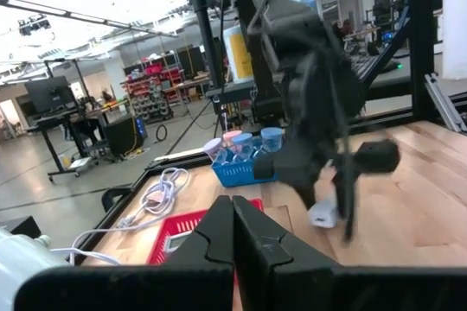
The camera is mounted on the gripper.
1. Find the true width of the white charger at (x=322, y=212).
1.5 in
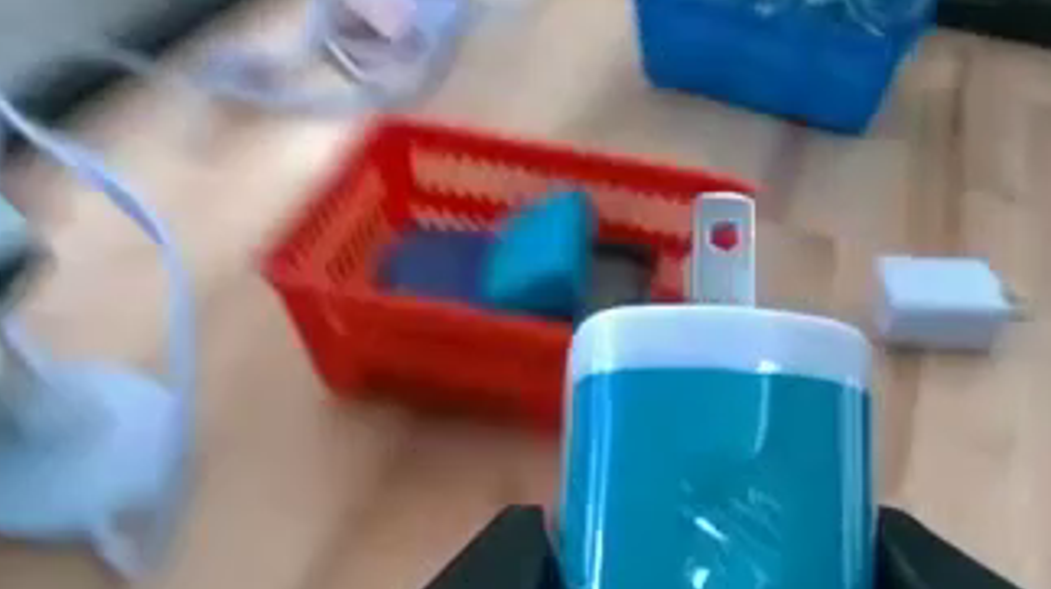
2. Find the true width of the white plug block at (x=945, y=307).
1.5 in
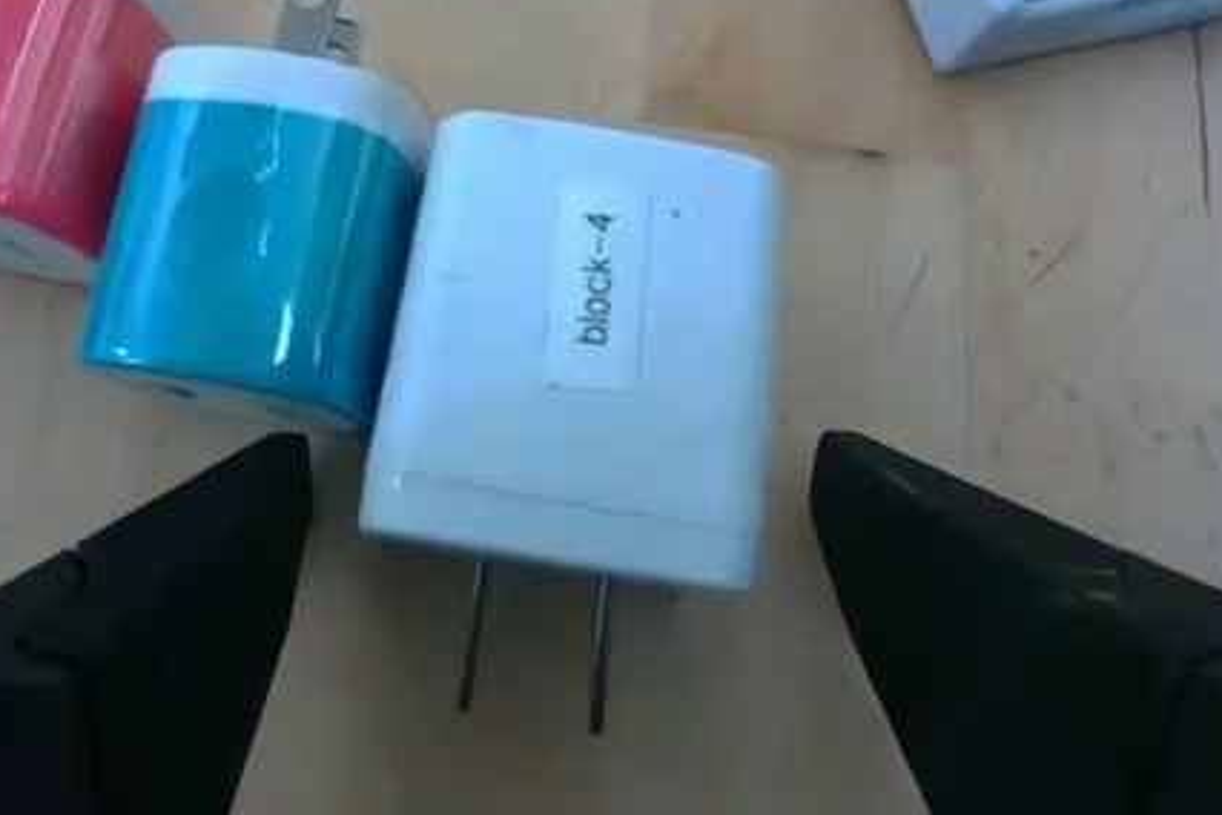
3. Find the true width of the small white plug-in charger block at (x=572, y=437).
1.4 in
